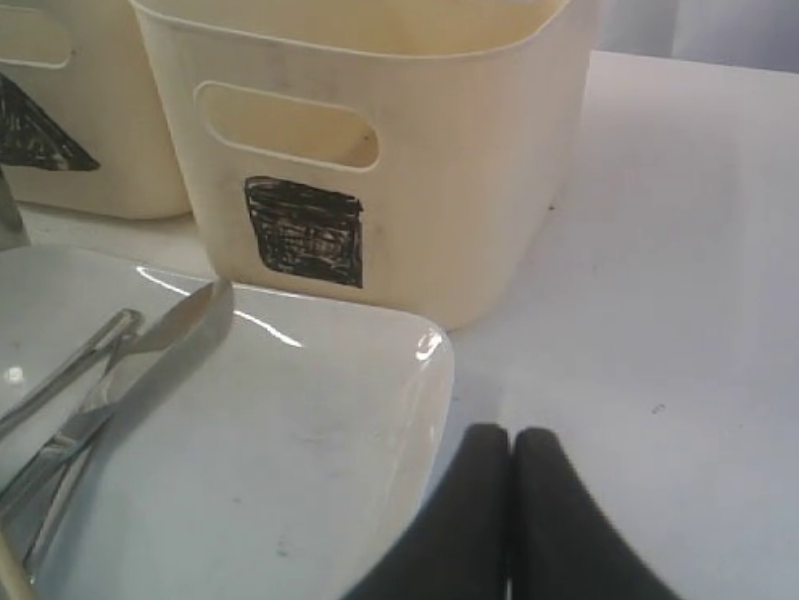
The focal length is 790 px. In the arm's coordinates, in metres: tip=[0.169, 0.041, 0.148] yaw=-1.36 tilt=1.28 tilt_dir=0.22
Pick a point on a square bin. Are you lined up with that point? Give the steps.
Square bin: at (385, 75)
Where the gripper would land if it went straight down: below the picture
Offset right in the picture ≈ -0.045 m
Offset up in the picture ≈ 0.195 m
Picture right, in the arm's axes = (cos(yaw), sin(yaw)) = (cos(-1.36), sin(-1.36)) = (0.209, -0.978)
Picture up, in the arm's axes = (-sin(yaw), cos(yaw)) = (0.978, 0.209)
Move = offset right × picture right + offset up × picture up = -0.045 × (0.209, -0.978) + 0.195 × (0.978, 0.209) = (0.181, 0.085) m
Goal = tip + move = (0.169, 0.041) + (0.181, 0.085) = (0.350, 0.126) m
Distance to move = √(0.181² + 0.085²) = 0.200 m
Lined up (within 0.02 m)? 0.200 ≥ 0.02, so no
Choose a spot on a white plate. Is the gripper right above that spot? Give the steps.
White plate: at (273, 445)
Where the gripper would land if it went straight down: below the picture
Offset right in the picture ≈ -0.094 m
Offset up in the picture ≈ 0.137 m
Picture right, in the arm's axes = (cos(yaw), sin(yaw)) = (cos(-1.36), sin(-1.36)) = (0.209, -0.978)
Picture up, in the arm's axes = (-sin(yaw), cos(yaw)) = (0.978, 0.209)
Move = offset right × picture right + offset up × picture up = -0.094 × (0.209, -0.978) + 0.137 × (0.978, 0.209) = (0.114, 0.121) m
Goal = tip + move = (0.169, 0.041) + (0.114, 0.121) = (0.283, 0.162) m
Distance to move = √(0.114² + 0.121²) = 0.166 m
Lined up (within 0.02 m)? 0.166 ≥ 0.02, so no
